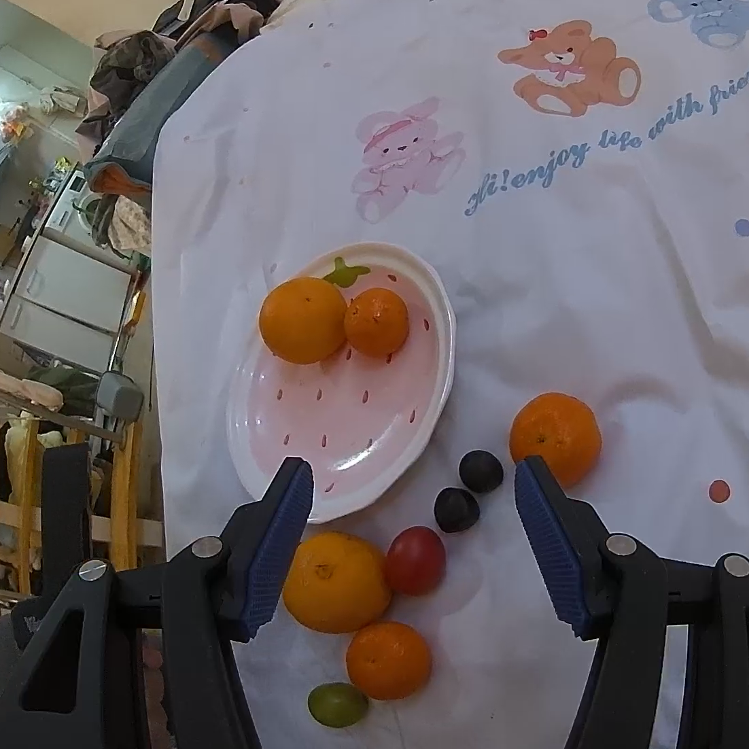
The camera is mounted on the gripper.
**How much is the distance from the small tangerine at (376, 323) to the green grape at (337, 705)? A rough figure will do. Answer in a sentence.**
My estimate is 23 centimeters.

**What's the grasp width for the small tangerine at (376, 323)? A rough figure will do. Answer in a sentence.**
That'd be about 4 centimeters.

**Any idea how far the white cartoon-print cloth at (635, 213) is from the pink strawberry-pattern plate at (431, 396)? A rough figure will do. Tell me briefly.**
Straight line: 16 centimeters.

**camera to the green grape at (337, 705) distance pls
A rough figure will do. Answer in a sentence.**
The green grape at (337, 705) sits about 17 centimeters away.

